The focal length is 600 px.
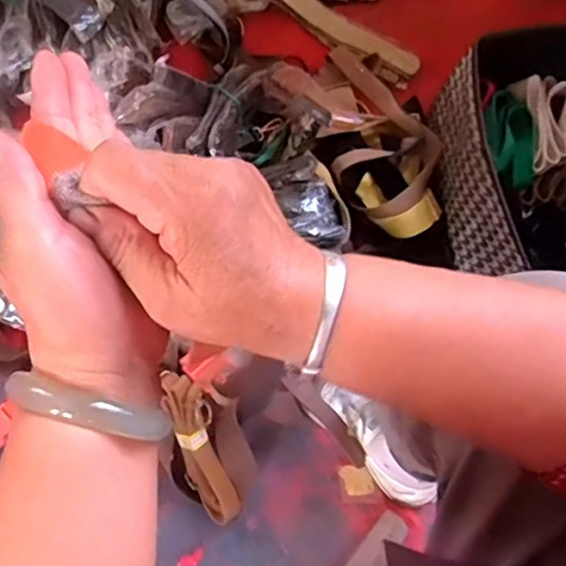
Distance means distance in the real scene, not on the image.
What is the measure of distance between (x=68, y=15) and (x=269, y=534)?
2.409ft

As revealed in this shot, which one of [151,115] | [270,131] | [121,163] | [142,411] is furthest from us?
[270,131]

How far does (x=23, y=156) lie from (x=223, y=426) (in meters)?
0.52

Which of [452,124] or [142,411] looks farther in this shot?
[452,124]

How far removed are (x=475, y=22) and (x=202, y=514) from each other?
2.997 feet

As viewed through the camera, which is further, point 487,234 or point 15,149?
point 487,234

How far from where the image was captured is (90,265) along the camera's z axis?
0.789 ft

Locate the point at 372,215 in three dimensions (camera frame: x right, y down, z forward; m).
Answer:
(0.122, -0.095, 0.867)

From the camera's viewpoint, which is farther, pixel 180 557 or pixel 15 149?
pixel 180 557

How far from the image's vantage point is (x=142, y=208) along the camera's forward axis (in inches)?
9.10

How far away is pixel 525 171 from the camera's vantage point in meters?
0.90

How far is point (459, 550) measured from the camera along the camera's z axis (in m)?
0.43

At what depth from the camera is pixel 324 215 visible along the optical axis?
0.75m

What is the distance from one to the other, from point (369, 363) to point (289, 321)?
0.05 m

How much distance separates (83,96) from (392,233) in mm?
639

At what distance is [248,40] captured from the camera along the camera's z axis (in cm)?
96.3

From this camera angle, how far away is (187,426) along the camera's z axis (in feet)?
2.24

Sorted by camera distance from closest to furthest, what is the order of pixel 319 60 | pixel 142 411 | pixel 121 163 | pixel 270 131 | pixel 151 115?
1. pixel 121 163
2. pixel 142 411
3. pixel 151 115
4. pixel 270 131
5. pixel 319 60

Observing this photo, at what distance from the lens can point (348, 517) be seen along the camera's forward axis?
78.5 cm

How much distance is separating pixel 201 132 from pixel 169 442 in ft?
1.20

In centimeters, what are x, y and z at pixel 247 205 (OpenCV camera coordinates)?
(-1.5, -3.1, 24.3)

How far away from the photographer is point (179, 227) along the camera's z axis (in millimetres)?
229

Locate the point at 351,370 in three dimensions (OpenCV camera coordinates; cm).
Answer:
(2.9, 3.9, 27.6)
